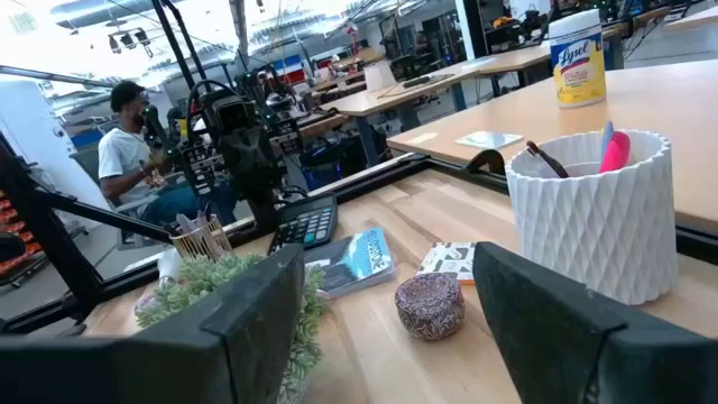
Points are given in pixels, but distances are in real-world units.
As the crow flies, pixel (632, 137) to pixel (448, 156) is 54.6 centimetres.
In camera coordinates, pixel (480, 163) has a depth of 63.4 centimetres.
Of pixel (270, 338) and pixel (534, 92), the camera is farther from pixel (534, 92).
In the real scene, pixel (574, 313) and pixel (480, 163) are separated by 60.1 centimetres, point to point.
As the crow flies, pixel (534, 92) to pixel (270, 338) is 129.7 centimetres.
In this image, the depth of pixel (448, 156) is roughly 83.5 centimetres.
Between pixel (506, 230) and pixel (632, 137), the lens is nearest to pixel (632, 137).
